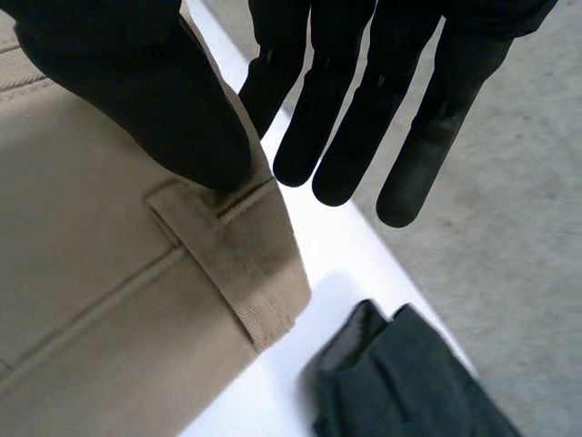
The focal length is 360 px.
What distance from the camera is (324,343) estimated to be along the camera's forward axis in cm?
32.5

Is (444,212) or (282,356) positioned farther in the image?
(444,212)

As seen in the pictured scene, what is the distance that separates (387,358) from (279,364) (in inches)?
3.18

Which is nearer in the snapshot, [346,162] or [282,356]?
[346,162]

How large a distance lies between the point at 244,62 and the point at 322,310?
497mm

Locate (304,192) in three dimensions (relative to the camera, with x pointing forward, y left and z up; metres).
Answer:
(0.500, -0.023, 0.032)

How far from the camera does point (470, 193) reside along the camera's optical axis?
22.26 inches

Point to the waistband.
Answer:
(217,255)

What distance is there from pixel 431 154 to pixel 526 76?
0.517m

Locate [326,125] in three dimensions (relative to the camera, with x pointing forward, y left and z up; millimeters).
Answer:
(133, -14, 33)

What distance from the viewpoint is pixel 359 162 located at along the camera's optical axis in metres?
0.130

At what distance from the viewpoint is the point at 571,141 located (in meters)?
0.499

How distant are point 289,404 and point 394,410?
0.071m

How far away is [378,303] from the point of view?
46.3 cm

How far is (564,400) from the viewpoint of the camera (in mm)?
565

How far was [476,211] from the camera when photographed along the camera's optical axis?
0.567m

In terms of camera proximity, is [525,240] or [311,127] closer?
[311,127]

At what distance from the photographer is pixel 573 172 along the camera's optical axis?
505 mm
